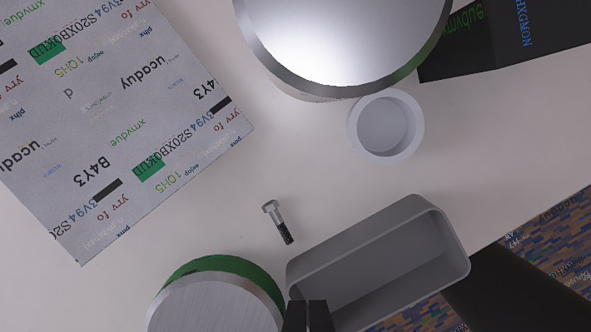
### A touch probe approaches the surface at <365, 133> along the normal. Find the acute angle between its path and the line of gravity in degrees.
0

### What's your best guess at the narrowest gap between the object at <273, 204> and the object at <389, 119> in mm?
57

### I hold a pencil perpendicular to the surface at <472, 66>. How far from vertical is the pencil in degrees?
90

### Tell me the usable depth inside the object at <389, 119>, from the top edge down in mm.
17

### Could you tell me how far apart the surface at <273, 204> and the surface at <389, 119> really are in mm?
87

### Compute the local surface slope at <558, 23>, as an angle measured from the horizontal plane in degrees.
0

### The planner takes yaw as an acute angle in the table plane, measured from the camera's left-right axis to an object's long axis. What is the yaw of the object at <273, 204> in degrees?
63

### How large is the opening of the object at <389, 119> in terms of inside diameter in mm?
34

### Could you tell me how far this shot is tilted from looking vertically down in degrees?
8

